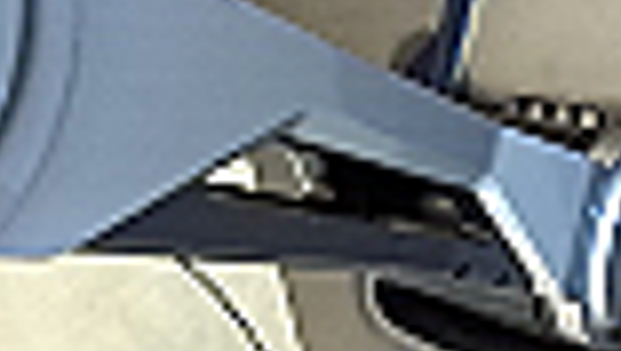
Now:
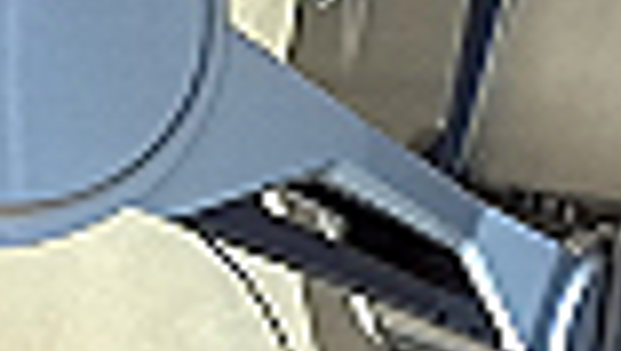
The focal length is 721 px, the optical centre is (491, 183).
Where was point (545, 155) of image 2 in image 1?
[557, 57]
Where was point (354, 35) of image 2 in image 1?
out of view
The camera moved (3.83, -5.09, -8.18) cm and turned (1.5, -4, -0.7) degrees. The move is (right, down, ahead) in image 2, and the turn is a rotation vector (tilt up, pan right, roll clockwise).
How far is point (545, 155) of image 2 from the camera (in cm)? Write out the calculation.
Match in image 1: (557, 57)
Lens distortion: small
Without the rotation = (557, 57) rotated by (-1.5, 4, 0.7) degrees = (609, 76)
Parallax in y = 76 - 155 = -79 px
Pixels from centre = 76 - 183 = -107 px
Depth = (focal length · move down - pixels from centre · move ahead) / parallax = (721 · (-5.09) - (-107) · (-8.18)) / (-79) = (-3669.89 - 875.26) / (-79) = -4545.15 / (-79) = 57.5 cm
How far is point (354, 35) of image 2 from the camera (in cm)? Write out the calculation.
Match in image 1: out of view, so can't triangulate
Estimated depth ≈ 66.8 cm
